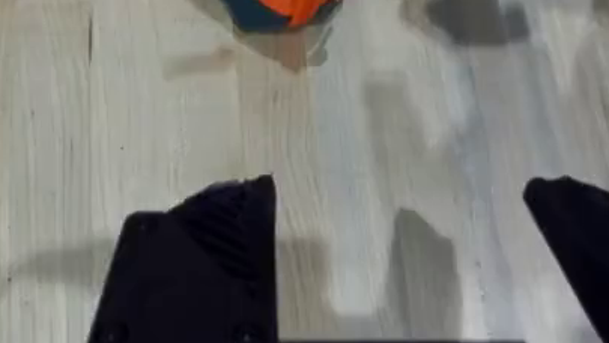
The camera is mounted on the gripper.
1. Estimate depth: the surface at x=475, y=170. [millimetres] Number only.
359
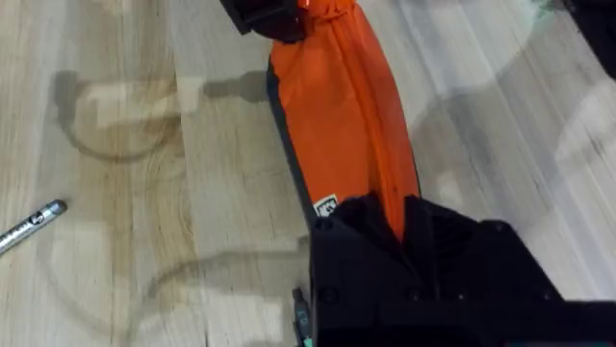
2. Estimate depth: the surface at x=311, y=54. [millimetres] Number only.
212
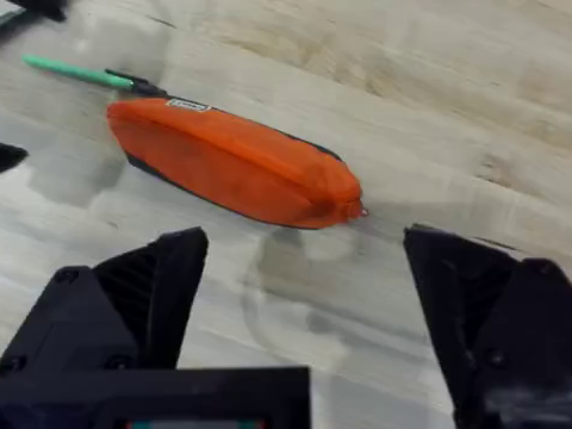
3. Estimate depth: the surface at x=224, y=284. [millimetres] Number only.
444
